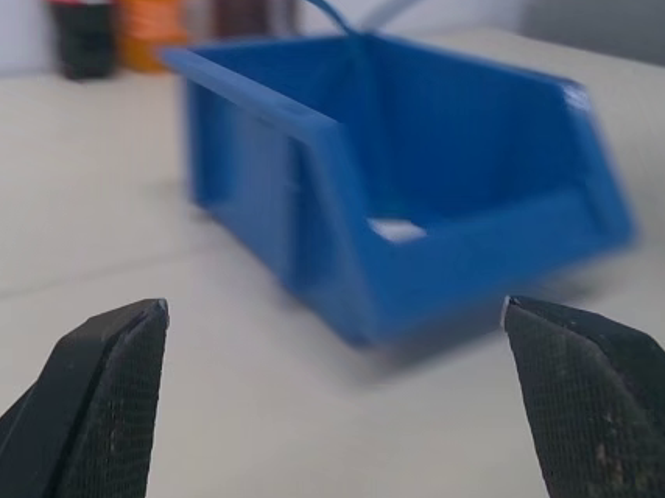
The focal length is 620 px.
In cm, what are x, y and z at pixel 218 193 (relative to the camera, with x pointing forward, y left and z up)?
(30.1, 5.6, 2.7)

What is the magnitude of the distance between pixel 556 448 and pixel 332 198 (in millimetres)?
122

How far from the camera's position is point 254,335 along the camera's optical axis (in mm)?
239

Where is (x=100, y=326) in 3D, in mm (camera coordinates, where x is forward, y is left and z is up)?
(82, 32, -11)

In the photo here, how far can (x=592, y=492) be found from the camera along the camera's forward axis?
0.250ft

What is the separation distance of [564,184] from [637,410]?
20.1 centimetres

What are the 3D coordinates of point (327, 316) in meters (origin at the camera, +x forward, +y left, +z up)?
(0.243, 0.002, -0.027)

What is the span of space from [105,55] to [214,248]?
0.35 meters

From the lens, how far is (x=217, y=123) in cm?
27.7

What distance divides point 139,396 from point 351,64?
28.3 cm

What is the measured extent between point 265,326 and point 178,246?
0.08 meters

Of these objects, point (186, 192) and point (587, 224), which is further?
point (186, 192)

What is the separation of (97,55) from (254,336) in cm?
42.4

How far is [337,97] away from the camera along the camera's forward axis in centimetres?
33.7

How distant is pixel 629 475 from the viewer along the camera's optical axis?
6.9 cm

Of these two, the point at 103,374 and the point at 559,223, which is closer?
the point at 103,374

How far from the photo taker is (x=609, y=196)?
9.73 inches

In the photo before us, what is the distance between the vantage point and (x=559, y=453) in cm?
8.5

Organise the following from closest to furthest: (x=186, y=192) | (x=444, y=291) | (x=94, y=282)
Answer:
(x=444, y=291)
(x=94, y=282)
(x=186, y=192)

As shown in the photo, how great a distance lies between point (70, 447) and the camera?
0.199 ft

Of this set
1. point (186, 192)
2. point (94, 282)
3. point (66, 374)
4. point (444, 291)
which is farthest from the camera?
point (186, 192)

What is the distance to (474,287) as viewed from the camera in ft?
0.67

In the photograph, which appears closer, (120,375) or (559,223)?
(120,375)
